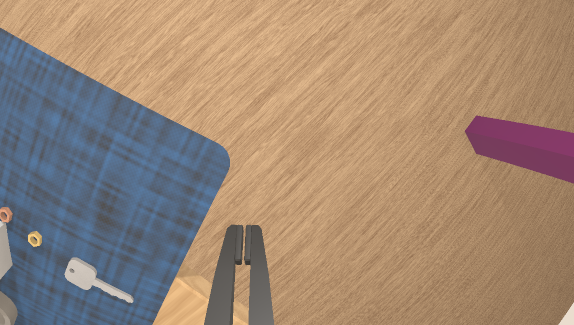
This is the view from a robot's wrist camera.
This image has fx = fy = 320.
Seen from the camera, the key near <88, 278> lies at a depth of 18.3 cm.
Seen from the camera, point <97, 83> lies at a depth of 16.0 cm.
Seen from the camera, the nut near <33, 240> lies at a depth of 16.8 cm.
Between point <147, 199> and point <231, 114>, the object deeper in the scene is point <231, 114>.
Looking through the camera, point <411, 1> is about 98.9 cm away.
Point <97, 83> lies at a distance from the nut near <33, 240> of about 12.3 cm.
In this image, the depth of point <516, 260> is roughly 160.6 cm.
